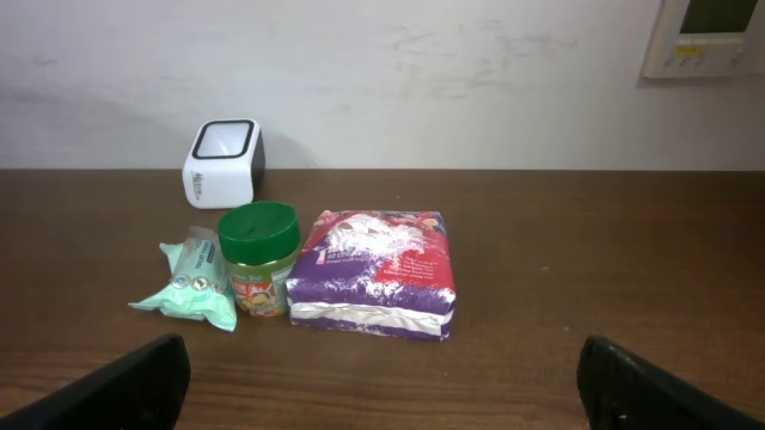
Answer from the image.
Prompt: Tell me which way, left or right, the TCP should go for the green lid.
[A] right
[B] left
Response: [B] left

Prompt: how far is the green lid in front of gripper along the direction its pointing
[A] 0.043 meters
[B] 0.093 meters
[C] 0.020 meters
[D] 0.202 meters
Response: [D] 0.202 meters

